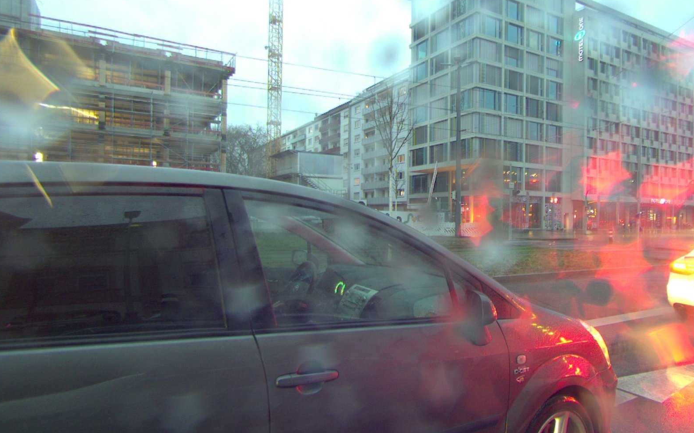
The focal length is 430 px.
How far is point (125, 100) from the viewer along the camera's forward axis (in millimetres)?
44151

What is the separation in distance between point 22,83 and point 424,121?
47.0 meters

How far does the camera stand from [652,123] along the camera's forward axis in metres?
71.1

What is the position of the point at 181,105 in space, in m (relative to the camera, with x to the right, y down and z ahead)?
(-15.84, -10.22, 41.79)

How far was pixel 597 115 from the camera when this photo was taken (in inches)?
2510

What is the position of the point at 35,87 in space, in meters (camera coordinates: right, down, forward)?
(-27.57, -10.99, 38.87)

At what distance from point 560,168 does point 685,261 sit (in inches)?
2515

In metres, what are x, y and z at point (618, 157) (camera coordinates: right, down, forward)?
(42.28, -8.89, 66.36)

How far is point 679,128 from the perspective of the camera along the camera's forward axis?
2973 inches

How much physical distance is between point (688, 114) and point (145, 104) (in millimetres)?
89085

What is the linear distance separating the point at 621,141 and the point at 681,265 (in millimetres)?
74588

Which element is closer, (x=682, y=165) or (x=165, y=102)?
(x=165, y=102)

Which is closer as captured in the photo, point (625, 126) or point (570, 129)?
point (570, 129)

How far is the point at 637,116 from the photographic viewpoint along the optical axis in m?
68.9

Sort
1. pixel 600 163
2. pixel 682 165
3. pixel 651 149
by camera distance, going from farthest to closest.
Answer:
pixel 682 165
pixel 651 149
pixel 600 163

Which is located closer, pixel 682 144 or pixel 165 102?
pixel 165 102

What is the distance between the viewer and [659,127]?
2842 inches

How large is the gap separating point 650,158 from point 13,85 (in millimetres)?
85988

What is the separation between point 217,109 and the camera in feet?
143

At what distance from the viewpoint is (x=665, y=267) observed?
562 cm

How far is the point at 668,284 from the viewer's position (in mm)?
5555

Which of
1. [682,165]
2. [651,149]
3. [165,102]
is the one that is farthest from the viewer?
[682,165]

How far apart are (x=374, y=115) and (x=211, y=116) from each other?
42.9 m
